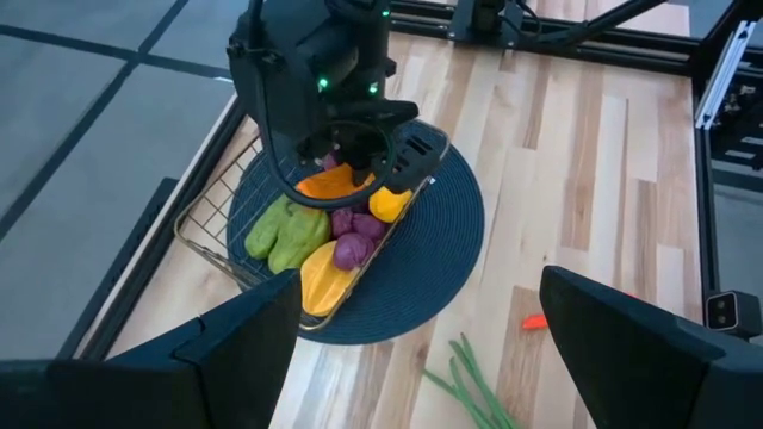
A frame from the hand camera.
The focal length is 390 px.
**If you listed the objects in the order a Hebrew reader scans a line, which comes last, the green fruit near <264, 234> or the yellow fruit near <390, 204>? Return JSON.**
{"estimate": "the green fruit"}

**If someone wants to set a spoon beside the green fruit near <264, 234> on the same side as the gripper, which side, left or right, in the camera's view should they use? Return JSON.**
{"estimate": "right"}

